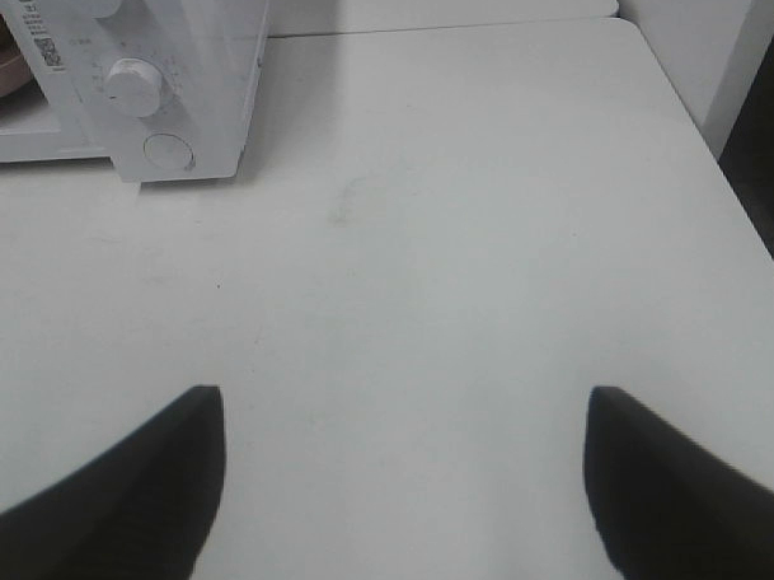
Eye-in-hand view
fingertip-to-microwave @ <142, 71> distance:
39.3 centimetres
L/R offset from the fingertips to the round button @ <168, 151>:
left by 17.7 centimetres
TCP to the round button @ <168, 151> along tool axis:
39.8 centimetres
